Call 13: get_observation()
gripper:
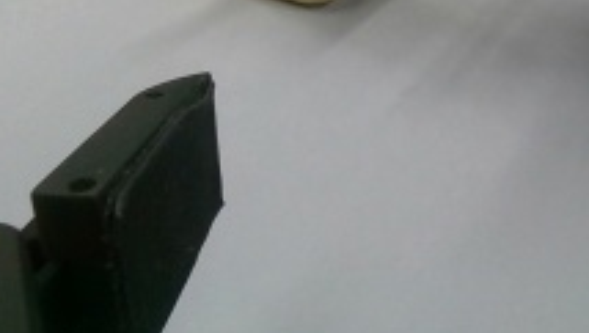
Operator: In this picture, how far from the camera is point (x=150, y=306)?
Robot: 7.8 cm.
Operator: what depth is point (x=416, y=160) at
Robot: 29.8 cm.
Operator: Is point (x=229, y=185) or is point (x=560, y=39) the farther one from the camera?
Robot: Point (x=560, y=39).
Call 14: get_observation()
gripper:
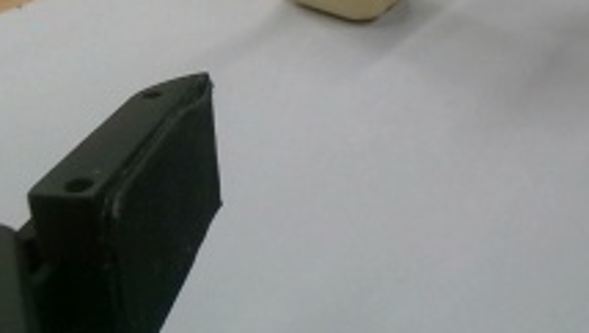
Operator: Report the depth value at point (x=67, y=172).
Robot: 7.4 cm.
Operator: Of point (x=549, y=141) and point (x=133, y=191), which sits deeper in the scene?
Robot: Point (x=549, y=141).
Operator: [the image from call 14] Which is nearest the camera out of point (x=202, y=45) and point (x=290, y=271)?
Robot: Point (x=290, y=271).
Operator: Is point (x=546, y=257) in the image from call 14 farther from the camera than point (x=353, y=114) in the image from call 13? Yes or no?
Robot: No.
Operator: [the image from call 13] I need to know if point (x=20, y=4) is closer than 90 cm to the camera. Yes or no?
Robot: Yes.
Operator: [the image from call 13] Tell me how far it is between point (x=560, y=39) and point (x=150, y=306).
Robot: 38.7 cm.
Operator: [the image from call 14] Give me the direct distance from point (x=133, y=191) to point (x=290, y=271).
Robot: 19.2 cm.
